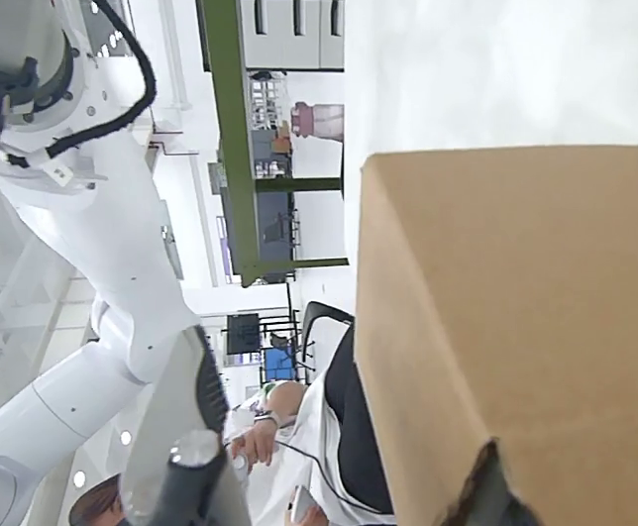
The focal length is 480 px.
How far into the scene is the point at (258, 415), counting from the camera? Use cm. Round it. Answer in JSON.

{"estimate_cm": 109}

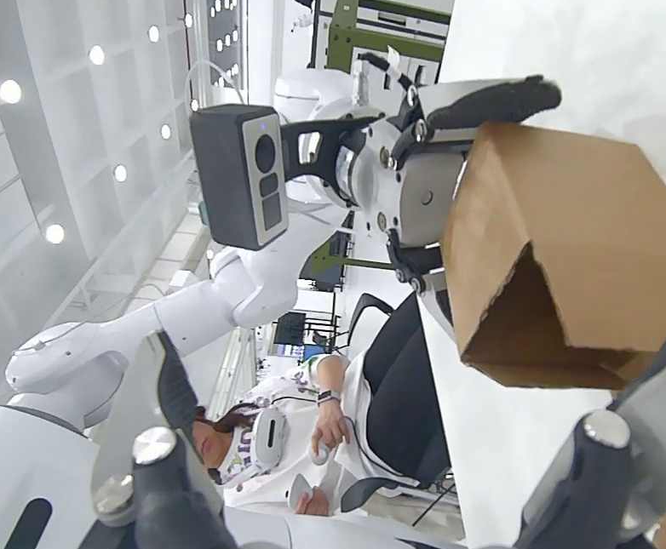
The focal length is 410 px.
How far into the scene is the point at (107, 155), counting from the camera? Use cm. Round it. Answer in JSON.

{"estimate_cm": 572}

